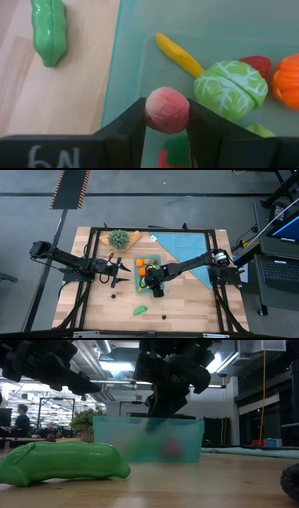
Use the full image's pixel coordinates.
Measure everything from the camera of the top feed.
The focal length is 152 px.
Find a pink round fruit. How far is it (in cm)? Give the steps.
Pixel: (167, 110)
Endpoints: (166, 133), (168, 86)
Size in the image = √((168 - 166)² + (133 - 86)²) = 47 px
Actual size ≈ 2.9 cm
Depth = focal length · actual size / size in the image = 152 · 2.9 / 47 = 9.4 cm
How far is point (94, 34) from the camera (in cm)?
17.7
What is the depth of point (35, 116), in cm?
16.6
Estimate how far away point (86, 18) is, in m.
0.180
